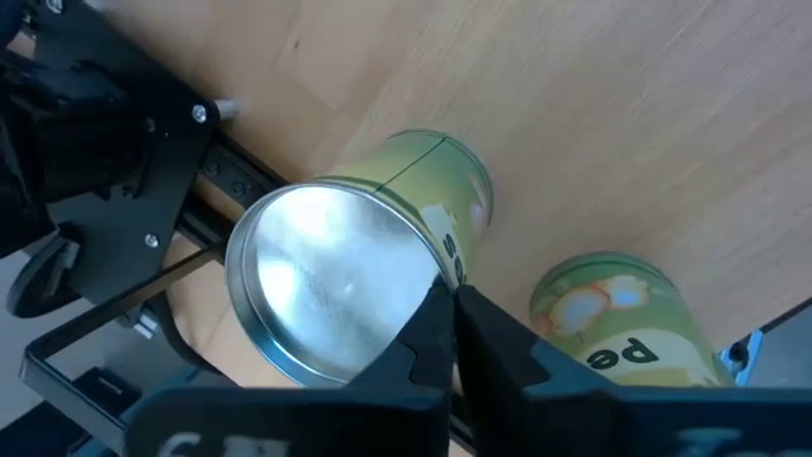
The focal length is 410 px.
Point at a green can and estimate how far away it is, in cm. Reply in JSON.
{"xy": [610, 312], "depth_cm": 14.3}
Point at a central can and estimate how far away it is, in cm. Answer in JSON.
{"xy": [317, 296], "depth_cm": 14.0}
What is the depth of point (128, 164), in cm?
26.1
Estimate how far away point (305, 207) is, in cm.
12.7
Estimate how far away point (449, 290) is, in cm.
10.3
